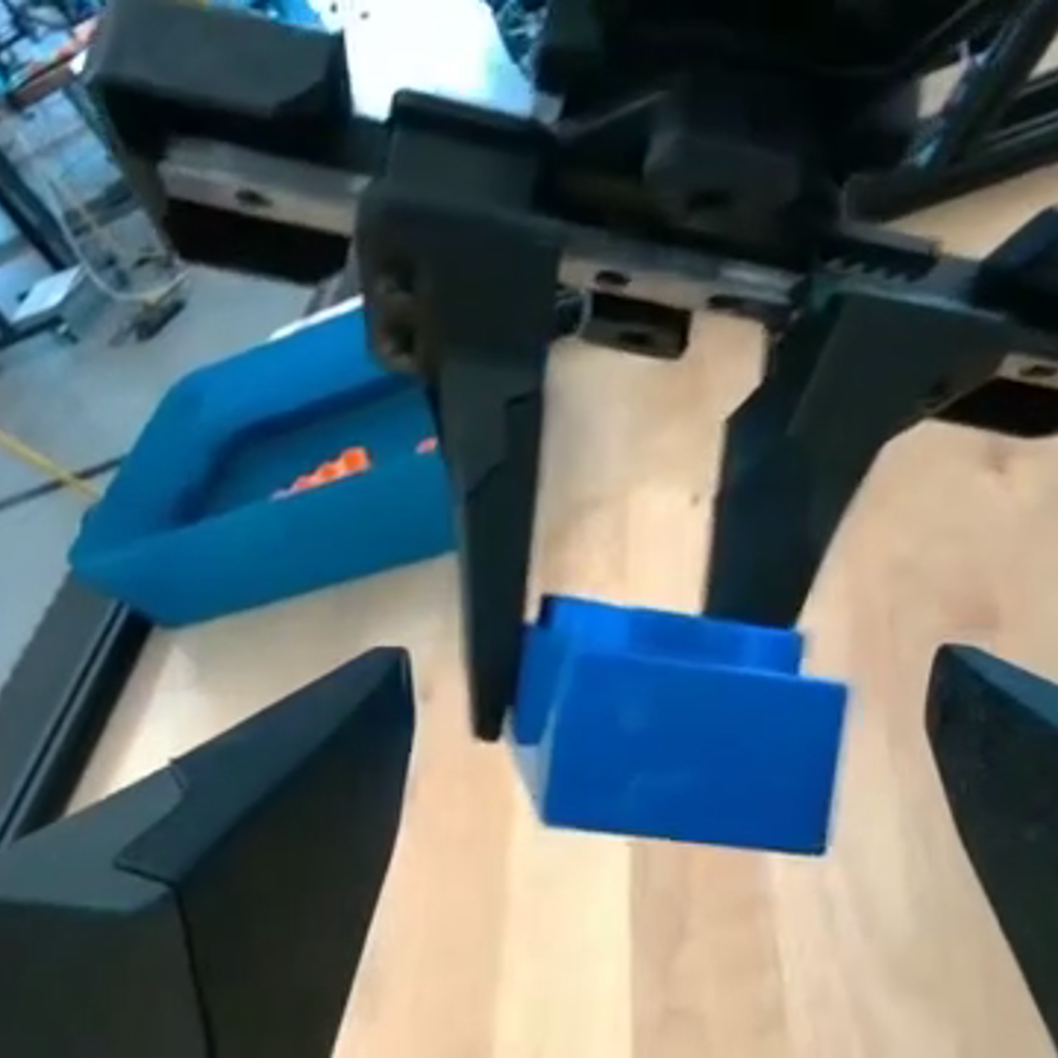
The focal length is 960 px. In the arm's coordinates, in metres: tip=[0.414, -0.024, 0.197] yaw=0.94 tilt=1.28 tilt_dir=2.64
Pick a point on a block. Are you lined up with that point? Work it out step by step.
Block: pixel (683, 730)
Going straight down, the gripper lands at: (672, 704)
Offset right in the picture: about 0.001 m
Offset up in the picture: about -0.005 m
Picture right, in the arm's axes = (cos(yaw), sin(yaw)) = (cos(0.94), sin(0.94)) = (0.590, 0.808)
Picture up, in the arm's axes = (-sin(yaw), cos(yaw)) = (-0.808, 0.590)
Move = offset right * picture right + offset up * picture up = 0.001 * (0.590, 0.808) + (-0.005) * (-0.808, 0.590) = (0.005, -0.002) m
Goal = tip + move = (0.414, -0.024) + (0.005, -0.002) = (0.419, -0.026) m
Length of the move = sqrt(0.005^2 + (-0.002)^2) = 0.005 m
Lined up (within 0.02 m)? 0.005 < 0.02, so yes
